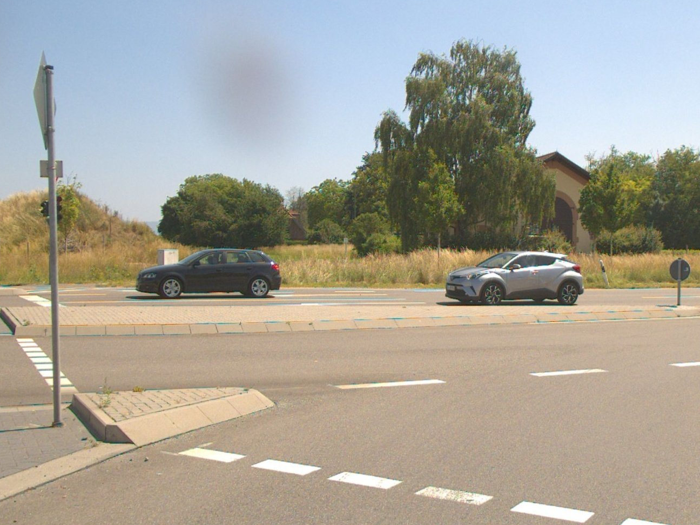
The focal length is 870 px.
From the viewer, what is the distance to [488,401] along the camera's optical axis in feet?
31.6

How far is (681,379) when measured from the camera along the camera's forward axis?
464 inches

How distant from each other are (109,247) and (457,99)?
87.3 feet

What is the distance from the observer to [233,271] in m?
26.1

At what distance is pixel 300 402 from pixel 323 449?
235cm

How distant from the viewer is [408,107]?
6430 centimetres

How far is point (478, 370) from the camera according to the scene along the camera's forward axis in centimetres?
1228

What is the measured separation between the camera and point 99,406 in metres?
8.06

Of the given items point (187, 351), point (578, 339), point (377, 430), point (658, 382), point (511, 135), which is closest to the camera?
point (377, 430)

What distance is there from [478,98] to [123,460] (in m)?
55.9

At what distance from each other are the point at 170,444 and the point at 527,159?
59.0m

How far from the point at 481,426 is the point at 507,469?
4.88 feet

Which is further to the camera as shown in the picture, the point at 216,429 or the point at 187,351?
the point at 187,351

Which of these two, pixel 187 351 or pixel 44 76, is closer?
pixel 44 76

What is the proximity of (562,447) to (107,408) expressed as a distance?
4.02m

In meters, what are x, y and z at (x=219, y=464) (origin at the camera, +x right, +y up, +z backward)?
(-0.96, -1.41, -6.47)

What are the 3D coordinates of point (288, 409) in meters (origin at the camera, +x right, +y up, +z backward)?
(-0.62, -1.42, -8.91)

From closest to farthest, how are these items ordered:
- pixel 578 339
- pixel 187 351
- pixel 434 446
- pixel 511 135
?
pixel 434 446
pixel 187 351
pixel 578 339
pixel 511 135

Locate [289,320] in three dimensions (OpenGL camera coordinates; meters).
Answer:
(-1.22, -1.12, -17.86)

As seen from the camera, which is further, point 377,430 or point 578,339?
point 578,339

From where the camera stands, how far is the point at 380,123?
214 feet

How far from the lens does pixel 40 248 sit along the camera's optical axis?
53.4m

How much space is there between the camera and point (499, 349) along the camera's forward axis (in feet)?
48.9
